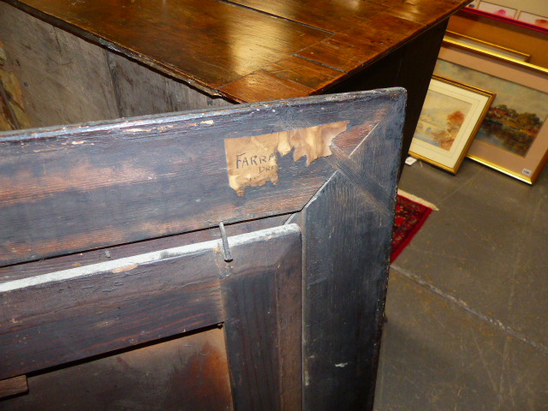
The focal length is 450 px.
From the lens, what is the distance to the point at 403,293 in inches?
74.1

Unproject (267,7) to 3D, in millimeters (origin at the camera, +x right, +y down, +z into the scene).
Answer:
(-16, -497, 1126)

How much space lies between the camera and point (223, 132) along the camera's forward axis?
53 centimetres

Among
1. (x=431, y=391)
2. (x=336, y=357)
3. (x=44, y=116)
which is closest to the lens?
(x=336, y=357)

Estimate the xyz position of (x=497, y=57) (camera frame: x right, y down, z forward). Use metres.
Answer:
(1.15, -0.76, 2.30)

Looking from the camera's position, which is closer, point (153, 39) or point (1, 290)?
point (1, 290)

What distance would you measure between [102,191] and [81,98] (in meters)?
0.73

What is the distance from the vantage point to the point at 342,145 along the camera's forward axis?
0.59 meters

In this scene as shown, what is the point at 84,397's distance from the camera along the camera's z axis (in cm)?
66

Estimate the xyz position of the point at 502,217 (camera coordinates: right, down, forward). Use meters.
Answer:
(1.13, 0.06, 2.23)

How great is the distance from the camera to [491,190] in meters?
2.41

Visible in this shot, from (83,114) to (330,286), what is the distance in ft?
2.76

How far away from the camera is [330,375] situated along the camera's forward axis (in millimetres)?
771

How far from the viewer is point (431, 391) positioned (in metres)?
1.56

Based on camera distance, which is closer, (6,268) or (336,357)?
(6,268)

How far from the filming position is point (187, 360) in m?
0.70

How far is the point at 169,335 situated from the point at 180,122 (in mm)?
302

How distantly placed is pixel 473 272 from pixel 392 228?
145cm

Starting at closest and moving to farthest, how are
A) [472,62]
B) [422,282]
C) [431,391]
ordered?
1. [431,391]
2. [422,282]
3. [472,62]

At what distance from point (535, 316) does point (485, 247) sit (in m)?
0.38

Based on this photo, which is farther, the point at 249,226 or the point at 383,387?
the point at 383,387

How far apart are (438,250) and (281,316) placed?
156 cm

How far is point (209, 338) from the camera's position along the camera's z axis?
683 mm
